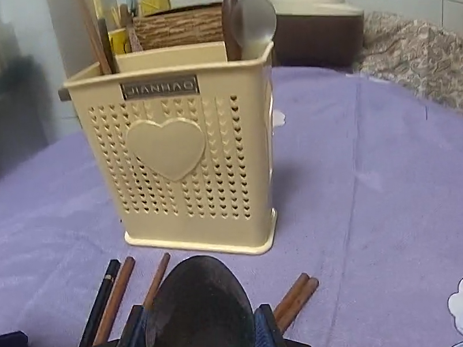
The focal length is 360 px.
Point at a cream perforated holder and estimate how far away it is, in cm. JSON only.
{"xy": [180, 159], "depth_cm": 24.3}
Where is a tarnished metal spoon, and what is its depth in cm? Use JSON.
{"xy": [200, 335], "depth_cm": 11.1}
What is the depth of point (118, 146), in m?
0.25
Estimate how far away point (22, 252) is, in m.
0.33
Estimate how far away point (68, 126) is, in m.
1.07
